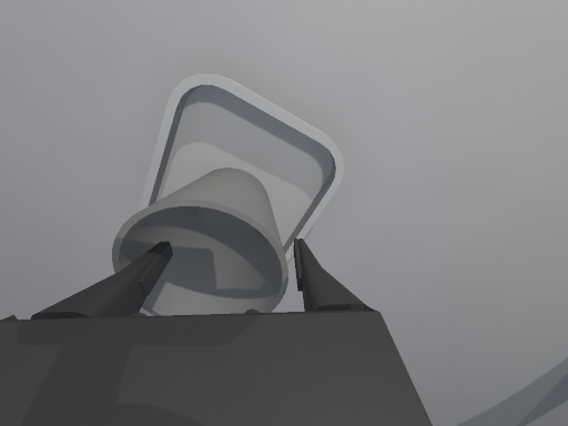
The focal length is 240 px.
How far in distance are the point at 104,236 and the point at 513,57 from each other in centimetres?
31.8

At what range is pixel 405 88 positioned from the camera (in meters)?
0.15

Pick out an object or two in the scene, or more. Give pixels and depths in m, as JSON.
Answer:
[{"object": "cup", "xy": [210, 247], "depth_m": 0.175}, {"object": "tray", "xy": [246, 145], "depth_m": 0.162}]

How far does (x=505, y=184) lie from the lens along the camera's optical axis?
183 millimetres

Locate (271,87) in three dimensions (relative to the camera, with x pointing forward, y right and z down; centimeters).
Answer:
(14.8, -0.8, -7.9)

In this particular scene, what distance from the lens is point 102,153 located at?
0.17m

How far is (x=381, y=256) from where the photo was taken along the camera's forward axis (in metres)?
0.21

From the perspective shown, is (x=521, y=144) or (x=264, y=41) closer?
(x=264, y=41)

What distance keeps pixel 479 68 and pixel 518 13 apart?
0.03 metres

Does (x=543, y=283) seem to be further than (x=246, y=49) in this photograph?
Yes

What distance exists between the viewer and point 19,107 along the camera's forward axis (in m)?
0.15

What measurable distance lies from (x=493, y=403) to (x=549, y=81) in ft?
1.48

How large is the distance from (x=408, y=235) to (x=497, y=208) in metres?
0.07

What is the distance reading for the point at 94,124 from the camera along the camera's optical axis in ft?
0.52

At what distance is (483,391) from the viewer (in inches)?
13.28

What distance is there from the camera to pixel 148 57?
139 millimetres

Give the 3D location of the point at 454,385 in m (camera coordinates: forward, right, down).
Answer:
(0.329, 0.238, 0.241)

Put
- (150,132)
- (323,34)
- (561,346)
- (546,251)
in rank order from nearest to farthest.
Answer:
(323,34) < (150,132) < (546,251) < (561,346)
